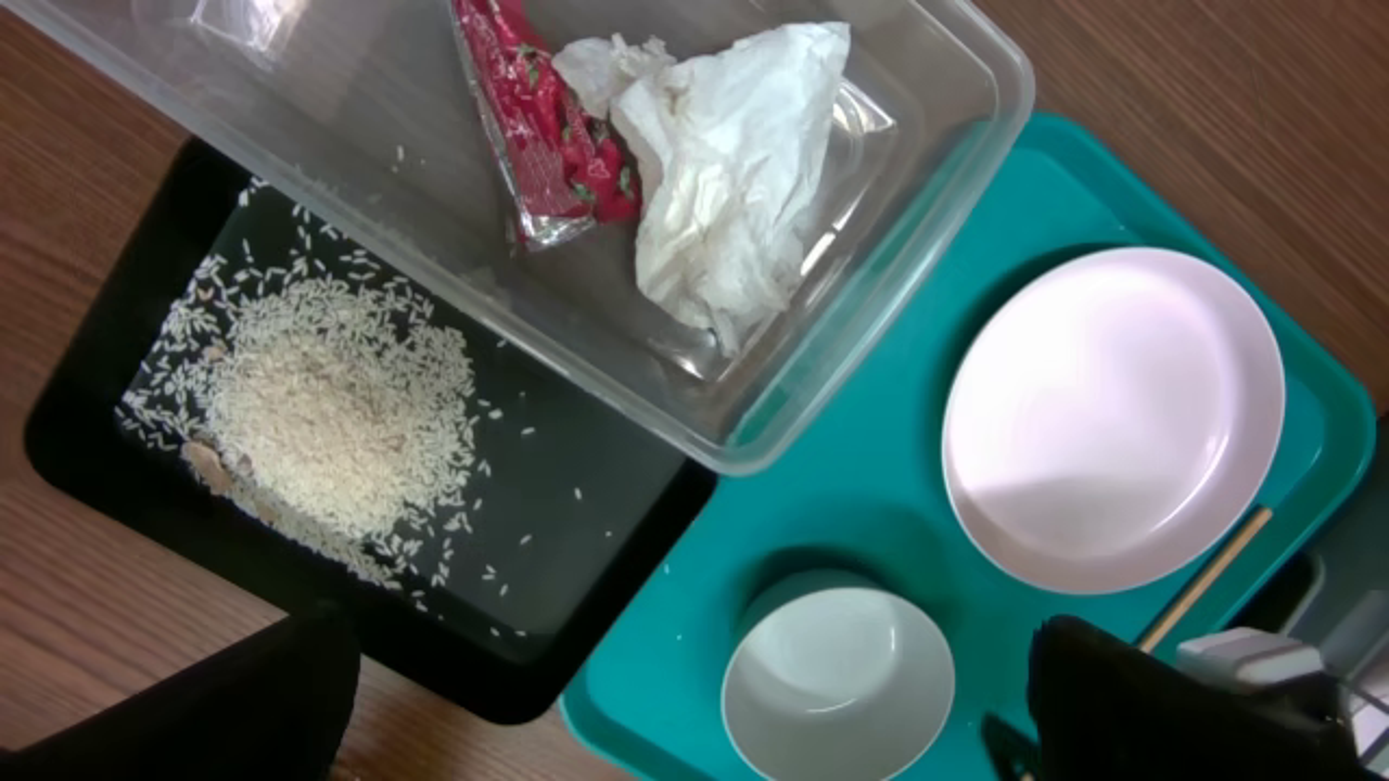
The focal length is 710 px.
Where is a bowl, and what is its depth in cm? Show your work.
Position in the image: (840, 664)
Opposite edges: (725, 675), (953, 675)
Apparent span = 953 - 725 = 228 px
Physical span ≈ 11.9 cm
Depth = focal length × physical span / apparent span = 710 × 11.9 / 228 = 37.1 cm
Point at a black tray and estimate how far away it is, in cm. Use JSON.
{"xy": [500, 682], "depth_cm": 38.4}
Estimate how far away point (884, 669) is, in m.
0.406
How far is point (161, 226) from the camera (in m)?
0.311
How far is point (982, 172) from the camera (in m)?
0.249
